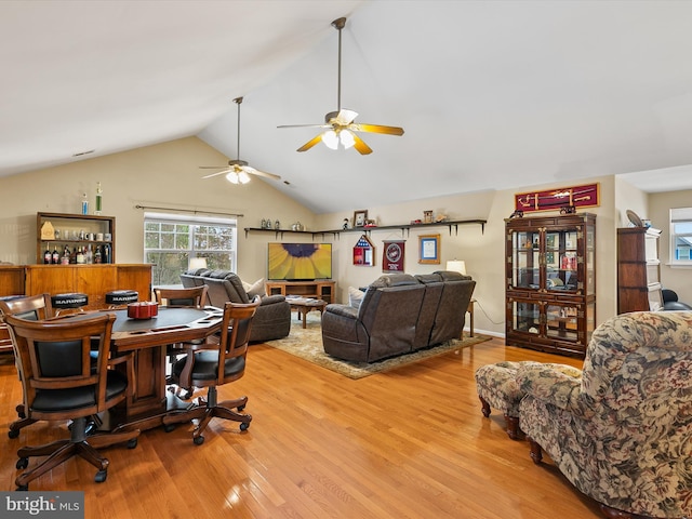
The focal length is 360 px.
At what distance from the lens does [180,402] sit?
2.90m

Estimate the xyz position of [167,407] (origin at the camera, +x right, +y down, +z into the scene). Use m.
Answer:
(-1.39, 1.15, 2.78)

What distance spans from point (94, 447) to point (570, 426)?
2835mm

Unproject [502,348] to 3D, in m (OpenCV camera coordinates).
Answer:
(2.20, 1.26, 5.05)

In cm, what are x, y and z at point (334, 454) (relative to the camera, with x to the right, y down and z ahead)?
(-7, 127, 232)

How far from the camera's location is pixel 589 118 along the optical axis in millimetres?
3945

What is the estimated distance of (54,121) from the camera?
10.8ft

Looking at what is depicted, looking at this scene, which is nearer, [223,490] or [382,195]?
[223,490]

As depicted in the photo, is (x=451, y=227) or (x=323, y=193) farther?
(x=323, y=193)

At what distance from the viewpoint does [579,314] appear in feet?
15.3

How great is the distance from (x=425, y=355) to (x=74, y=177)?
20.5 ft

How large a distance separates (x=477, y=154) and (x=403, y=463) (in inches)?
169

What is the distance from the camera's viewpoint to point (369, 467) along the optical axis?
2.18 meters

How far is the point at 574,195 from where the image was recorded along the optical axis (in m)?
5.08

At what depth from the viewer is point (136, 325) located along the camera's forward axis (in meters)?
2.49

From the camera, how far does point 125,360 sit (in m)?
2.32

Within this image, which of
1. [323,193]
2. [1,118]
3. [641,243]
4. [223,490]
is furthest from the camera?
[323,193]

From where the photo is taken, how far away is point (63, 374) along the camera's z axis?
196 centimetres

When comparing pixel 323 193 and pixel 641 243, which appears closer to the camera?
pixel 641 243

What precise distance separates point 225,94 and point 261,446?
4.19 m

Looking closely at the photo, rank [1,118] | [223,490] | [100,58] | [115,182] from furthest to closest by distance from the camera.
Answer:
1. [115,182]
2. [1,118]
3. [100,58]
4. [223,490]

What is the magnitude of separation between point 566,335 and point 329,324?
322 cm

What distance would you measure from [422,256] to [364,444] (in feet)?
15.9
